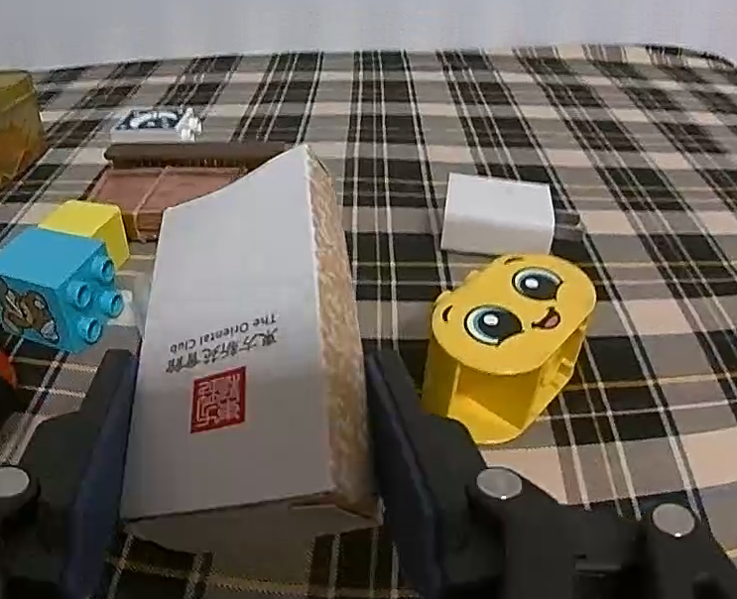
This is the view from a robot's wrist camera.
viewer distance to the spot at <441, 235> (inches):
10.5
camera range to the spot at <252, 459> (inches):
3.4
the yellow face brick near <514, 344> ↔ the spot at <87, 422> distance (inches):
4.6
